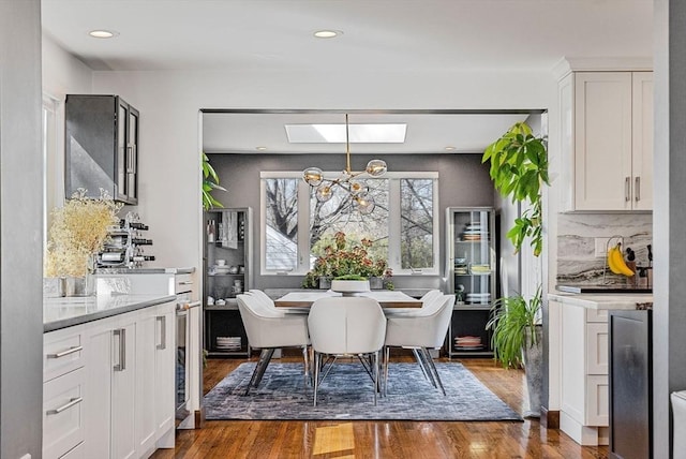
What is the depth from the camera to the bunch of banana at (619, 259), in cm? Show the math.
Opposite edges: (615, 244), (631, 277)
Actual size across the view ≈ 24.2 cm
Size in pixels = √((631 - 615)² + (277 - 244)²) = 37 px
Focal length ≈ 790 px
Depth = focal length · actual size / size in pixels = 790 · 24.2 / 37 = 516.7 cm
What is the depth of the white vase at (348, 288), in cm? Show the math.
Opposite edges: (330, 287), (370, 287)
Actual size across the view ≈ 34.9 cm
Size in pixels = 370 - 330 = 40 px
Depth = focal length · actual size / size in pixels = 790 · 34.9 / 40 = 689.3 cm
